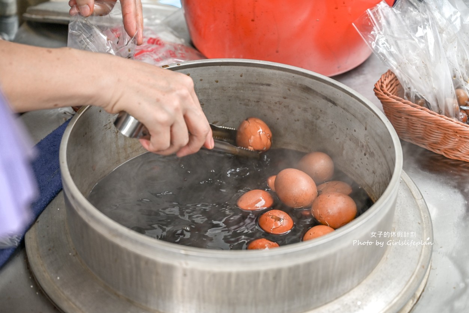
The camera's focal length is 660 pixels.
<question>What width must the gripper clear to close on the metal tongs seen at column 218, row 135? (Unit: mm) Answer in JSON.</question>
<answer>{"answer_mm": 34}</answer>
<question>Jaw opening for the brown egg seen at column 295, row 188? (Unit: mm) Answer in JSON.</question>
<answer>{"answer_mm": 46}</answer>
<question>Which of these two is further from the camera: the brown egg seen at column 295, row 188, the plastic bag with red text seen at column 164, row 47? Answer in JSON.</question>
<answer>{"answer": "plastic bag with red text"}</answer>
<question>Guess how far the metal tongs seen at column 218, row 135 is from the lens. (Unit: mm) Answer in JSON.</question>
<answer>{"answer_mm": 909}</answer>
